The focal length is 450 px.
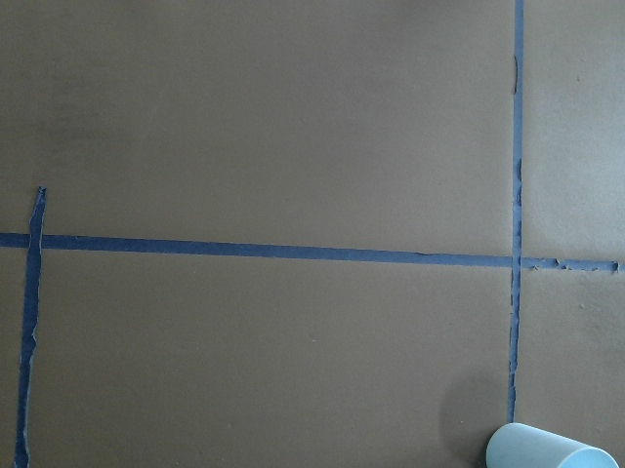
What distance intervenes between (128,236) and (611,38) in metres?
0.507

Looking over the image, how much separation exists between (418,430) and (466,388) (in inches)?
2.28

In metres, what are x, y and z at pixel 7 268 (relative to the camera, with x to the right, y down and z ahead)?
(-0.207, 0.022, 0.306)

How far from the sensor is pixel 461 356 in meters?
0.408

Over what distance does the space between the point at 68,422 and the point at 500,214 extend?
1.282 feet

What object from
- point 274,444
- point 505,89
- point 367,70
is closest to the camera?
point 274,444

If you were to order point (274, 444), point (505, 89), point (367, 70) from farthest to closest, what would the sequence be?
point (505, 89), point (367, 70), point (274, 444)

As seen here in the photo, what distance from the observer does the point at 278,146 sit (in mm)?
362

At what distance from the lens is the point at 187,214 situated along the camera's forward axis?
1.117 feet

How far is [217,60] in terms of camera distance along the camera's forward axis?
1.146 feet

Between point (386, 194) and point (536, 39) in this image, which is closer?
point (386, 194)

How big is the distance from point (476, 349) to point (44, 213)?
1.206 feet

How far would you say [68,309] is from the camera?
0.316 m

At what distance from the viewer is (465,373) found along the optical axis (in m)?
0.409

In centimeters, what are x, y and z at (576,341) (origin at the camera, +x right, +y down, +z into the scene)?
(25.9, 10.4, 44.6)

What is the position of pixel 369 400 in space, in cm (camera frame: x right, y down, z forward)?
(4.8, 13.8, 38.2)

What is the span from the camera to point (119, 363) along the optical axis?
0.325 metres

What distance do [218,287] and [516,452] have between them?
284 millimetres

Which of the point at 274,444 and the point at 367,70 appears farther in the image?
the point at 367,70

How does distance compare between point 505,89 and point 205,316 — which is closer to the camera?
point 205,316

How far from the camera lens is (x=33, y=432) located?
30.8 centimetres

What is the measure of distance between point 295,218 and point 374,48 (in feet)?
0.534

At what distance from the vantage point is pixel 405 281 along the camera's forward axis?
15.48 inches
